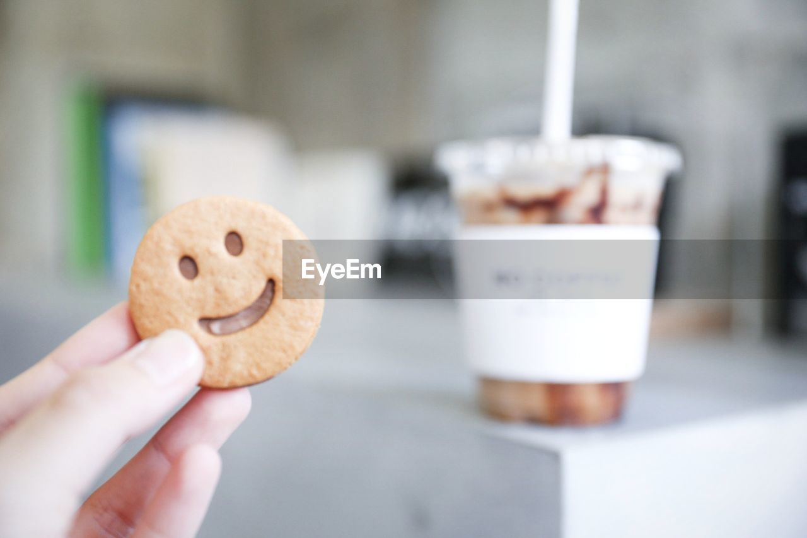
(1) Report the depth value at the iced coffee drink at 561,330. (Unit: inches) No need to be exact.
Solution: 15 inches.
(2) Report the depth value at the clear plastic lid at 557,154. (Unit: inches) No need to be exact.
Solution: 15 inches.
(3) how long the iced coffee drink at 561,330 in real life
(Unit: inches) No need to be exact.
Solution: 4 inches.
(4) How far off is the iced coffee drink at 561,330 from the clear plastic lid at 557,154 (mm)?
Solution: 61 millimetres.
